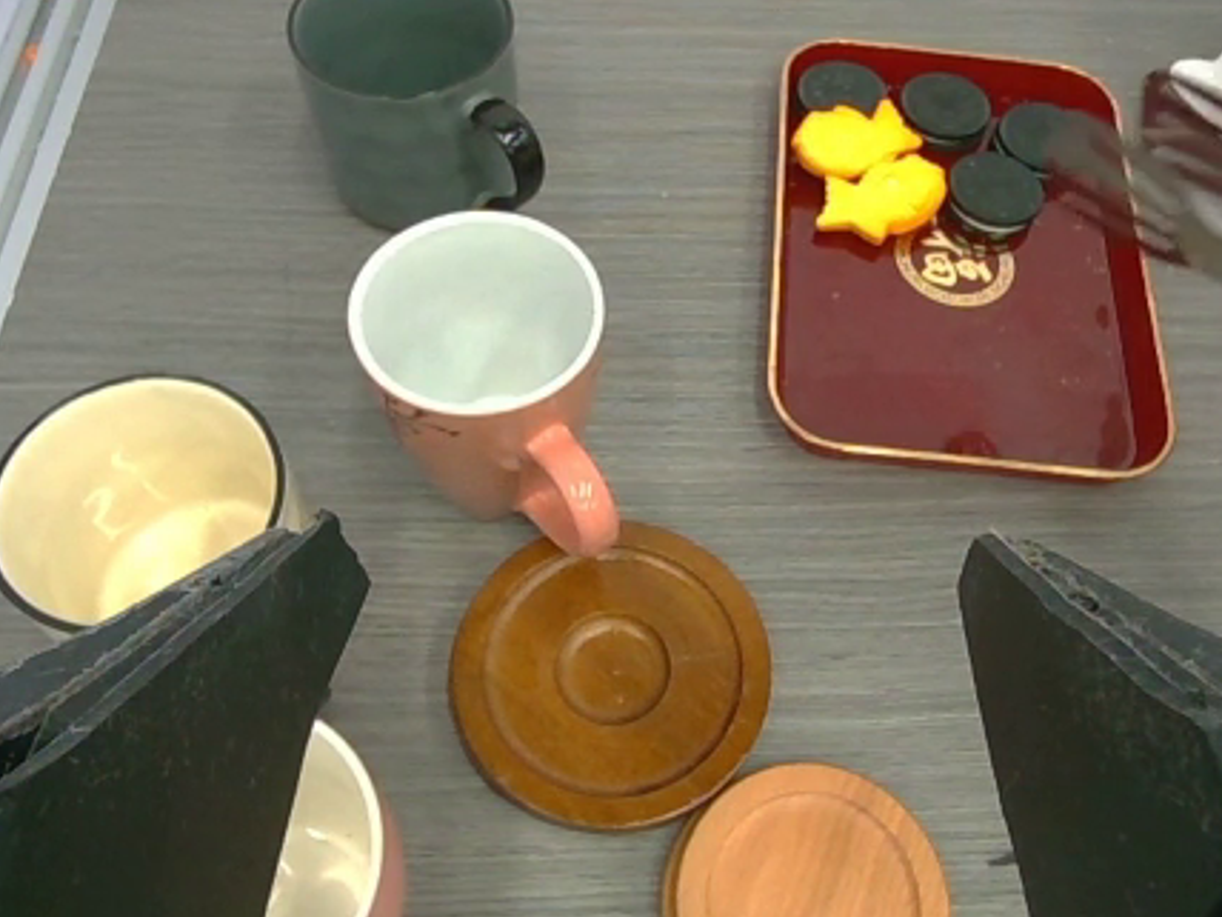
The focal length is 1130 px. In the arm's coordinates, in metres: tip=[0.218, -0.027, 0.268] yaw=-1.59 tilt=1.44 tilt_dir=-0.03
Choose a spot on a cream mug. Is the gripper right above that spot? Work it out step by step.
Cream mug: pixel (141, 478)
Spot straight below the gripper: (616, 903)
Offset right in the image ≈ -0.165 m
Offset up in the image ≈ 0.126 m
Image right, in the arm's axes = (cos(yaw), sin(yaw)) = (cos(-1.59), sin(-1.59)) = (-0.019, -1.000)
Image up, in the arm's axes = (-sin(yaw), cos(yaw)) = (1.000, -0.019)
Move = offset right × image right + offset up × image up = -0.165 × (-0.019, -1.000) + 0.126 × (1.000, -0.019) = (0.129, 0.163) m
Goal = tip + move = (0.218, -0.027) + (0.129, 0.163) = (0.347, 0.136) m
Distance to move = √(0.129² + 0.163²) = 0.208 m
Lined up (within 0.02 m)? 0.208 ≥ 0.02, so no
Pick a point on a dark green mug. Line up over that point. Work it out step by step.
Dark green mug: pixel (401, 35)
Spot straight below the gripper: (616, 903)
Offset right in the image ≈ -0.103 m
Offset up in the image ≈ 0.345 m
Image right, in the arm's axes = (cos(yaw), sin(yaw)) = (cos(-1.59), sin(-1.59)) = (-0.019, -1.000)
Image up, in the arm's axes = (-sin(yaw), cos(yaw)) = (1.000, -0.019)
Move = offset right × image right + offset up × image up = -0.103 × (-0.019, -1.000) + 0.345 × (1.000, -0.019) = (0.347, 0.096) m
Goal = tip + move = (0.218, -0.027) + (0.347, 0.096) = (0.565, 0.069) m
Distance to move = √(0.347² + 0.096²) = 0.360 m
Lined up before the move (within 0.02 m)? 0.360 ≥ 0.02, so no
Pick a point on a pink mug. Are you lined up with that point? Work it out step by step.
Pink mug: pixel (478, 307)
Spot straight below the gripper: (616, 903)
Offset right in the image ≈ -0.056 m
Offset up in the image ≈ 0.191 m
Image right, in the arm's axes = (cos(yaw), sin(yaw)) = (cos(-1.59), sin(-1.59)) = (-0.019, -1.000)
Image up, in the arm's axes = (-sin(yaw), cos(yaw)) = (1.000, -0.019)
Move = offset right × image right + offset up × image up = -0.056 × (-0.019, -1.000) + 0.191 × (1.000, -0.019) = (0.192, 0.052) m
Goal = tip + move = (0.218, -0.027) + (0.192, 0.052) = (0.410, 0.025) m
Distance to move = √(0.192² + 0.052²) = 0.199 m
Lined up (within 0.02 m)? 0.199 ≥ 0.02, so no
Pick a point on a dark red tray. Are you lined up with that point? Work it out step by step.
Dark red tray: pixel (915, 349)
Spot straight below the gripper: (616, 903)
Offset right in the image ≈ 0.125 m
Offset up in the image ≈ 0.223 m
Image right, in the arm's axes = (cos(yaw), sin(yaw)) = (cos(-1.59), sin(-1.59)) = (-0.019, -1.000)
Image up, in the arm's axes = (-sin(yaw), cos(yaw)) = (1.000, -0.019)
Move = offset right × image right + offset up × image up = 0.125 × (-0.019, -1.000) + 0.223 × (1.000, -0.019) = (0.221, -0.129) m
Goal = tip + move = (0.218, -0.027) + (0.221, -0.129) = (0.439, -0.156) m
Distance to move = √(0.221² + (-0.129)²) = 0.256 m
Lined up (within 0.02 m)? 0.256 ≥ 0.02, so no
